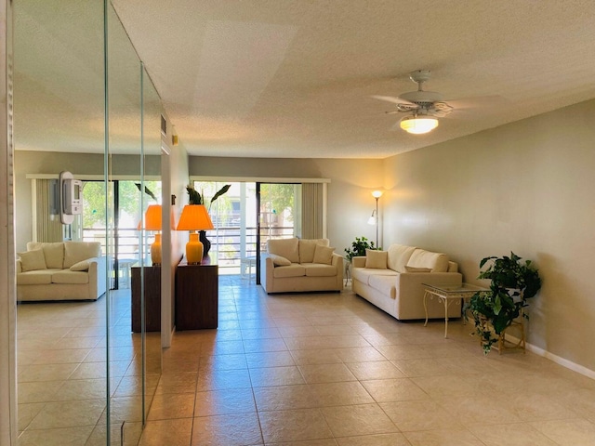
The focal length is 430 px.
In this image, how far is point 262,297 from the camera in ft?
23.0

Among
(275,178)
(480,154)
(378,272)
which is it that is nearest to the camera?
(480,154)

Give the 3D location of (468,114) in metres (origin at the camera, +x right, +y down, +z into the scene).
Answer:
(1.73, -1.10, 4.42)

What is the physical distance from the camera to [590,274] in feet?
12.4

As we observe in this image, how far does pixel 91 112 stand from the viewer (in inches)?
65.9

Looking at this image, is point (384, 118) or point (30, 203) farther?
point (384, 118)

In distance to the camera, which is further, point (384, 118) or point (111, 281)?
point (384, 118)

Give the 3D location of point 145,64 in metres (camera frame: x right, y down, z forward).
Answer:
(-1.02, -1.06, 2.92)

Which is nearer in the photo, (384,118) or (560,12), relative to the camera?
(560,12)

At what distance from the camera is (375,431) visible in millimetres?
2777

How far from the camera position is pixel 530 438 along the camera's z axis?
2715 millimetres

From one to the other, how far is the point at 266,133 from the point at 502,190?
9.52 feet

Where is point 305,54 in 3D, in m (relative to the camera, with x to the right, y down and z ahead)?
(0.05, -1.06, 2.73)

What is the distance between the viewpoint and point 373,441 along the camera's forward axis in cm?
265

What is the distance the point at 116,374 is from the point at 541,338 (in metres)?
4.02

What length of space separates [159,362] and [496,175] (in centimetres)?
412

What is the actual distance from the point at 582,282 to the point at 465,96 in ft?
6.40

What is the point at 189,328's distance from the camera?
508cm

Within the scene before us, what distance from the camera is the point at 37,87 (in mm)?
1203

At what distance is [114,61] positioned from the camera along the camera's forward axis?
6.82 ft

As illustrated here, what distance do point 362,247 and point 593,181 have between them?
15.1 feet

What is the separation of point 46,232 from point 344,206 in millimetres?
7583

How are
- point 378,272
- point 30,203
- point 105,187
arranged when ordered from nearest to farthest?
point 30,203 < point 105,187 < point 378,272
